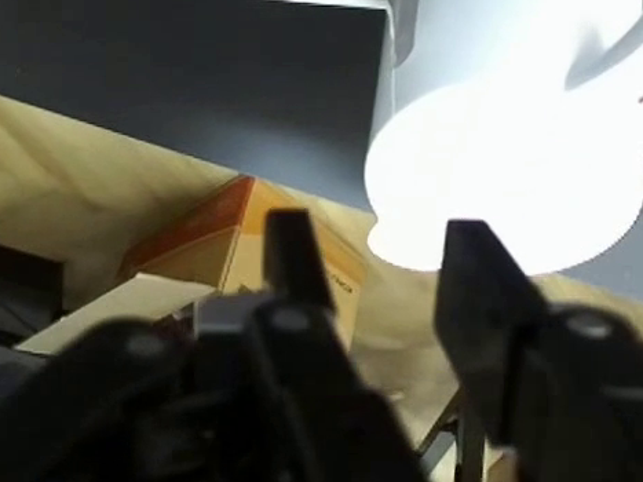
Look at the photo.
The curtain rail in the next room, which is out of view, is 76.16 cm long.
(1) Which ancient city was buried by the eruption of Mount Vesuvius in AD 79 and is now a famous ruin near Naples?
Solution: The city was Pompeii.
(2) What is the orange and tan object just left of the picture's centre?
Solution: A cardboard box
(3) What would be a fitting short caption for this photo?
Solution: Robot gripper over a cluttered surface
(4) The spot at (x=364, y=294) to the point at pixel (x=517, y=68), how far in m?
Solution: 1.72 meters.
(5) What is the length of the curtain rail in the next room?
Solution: The curtain rail is 76.16 cm long.
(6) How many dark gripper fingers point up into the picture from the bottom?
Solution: There are two dark gripper fingers.
